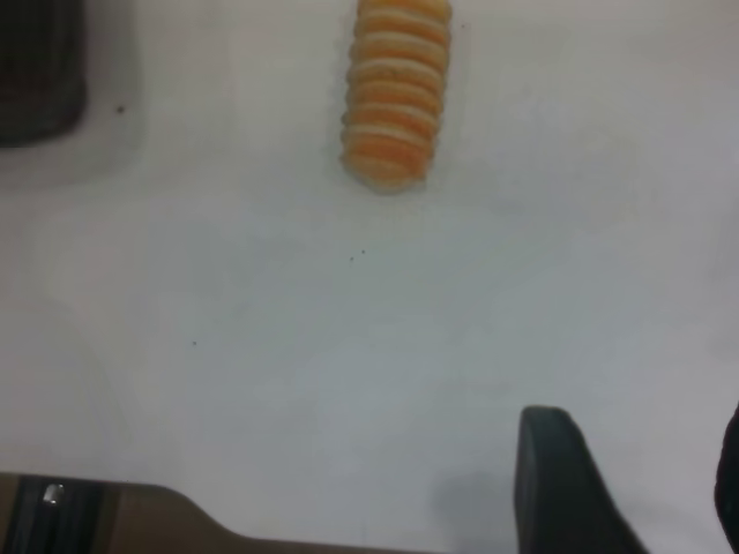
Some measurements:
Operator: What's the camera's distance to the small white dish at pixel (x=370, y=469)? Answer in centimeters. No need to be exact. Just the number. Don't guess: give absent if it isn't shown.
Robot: absent
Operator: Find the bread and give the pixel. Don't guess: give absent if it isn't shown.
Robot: (x=396, y=98)
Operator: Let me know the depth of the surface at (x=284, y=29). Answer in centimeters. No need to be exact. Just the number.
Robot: 49
